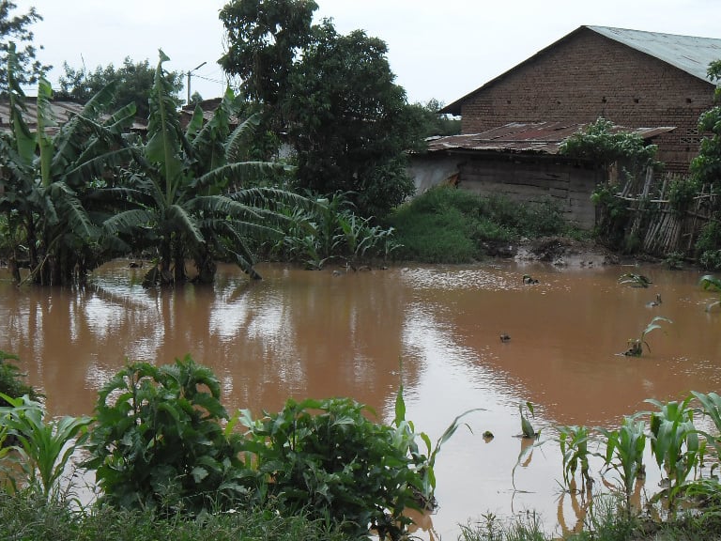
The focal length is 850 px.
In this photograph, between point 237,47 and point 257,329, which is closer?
point 257,329

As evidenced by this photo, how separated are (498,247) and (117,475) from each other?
14.5 meters

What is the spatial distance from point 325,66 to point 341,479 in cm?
1479

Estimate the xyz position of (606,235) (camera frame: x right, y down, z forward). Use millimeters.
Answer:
(5255, -752, 17903)

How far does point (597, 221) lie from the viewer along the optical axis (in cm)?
1844

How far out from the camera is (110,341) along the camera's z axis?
32.6ft

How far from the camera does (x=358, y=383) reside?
26.4 ft

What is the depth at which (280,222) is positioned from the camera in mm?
14546

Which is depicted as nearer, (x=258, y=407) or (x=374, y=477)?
(x=374, y=477)

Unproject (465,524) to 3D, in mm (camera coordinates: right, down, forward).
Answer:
(610, 1478, 4928)

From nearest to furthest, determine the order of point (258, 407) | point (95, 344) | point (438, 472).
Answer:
point (438, 472)
point (258, 407)
point (95, 344)

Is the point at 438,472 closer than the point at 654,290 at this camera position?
Yes

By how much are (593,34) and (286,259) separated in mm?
10877

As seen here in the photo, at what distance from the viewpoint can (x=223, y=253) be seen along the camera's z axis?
1457 centimetres

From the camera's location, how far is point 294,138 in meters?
18.7

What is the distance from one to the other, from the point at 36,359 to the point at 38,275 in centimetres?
520

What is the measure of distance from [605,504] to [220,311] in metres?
7.86

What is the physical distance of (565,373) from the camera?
8380 mm

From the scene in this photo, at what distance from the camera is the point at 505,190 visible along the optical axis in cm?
2054

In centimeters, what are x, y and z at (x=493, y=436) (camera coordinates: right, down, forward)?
(102, 127, 646)

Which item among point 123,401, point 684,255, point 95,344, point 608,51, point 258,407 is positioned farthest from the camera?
point 608,51

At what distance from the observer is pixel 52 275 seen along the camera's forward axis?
45.4 ft

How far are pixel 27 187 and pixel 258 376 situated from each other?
671 centimetres
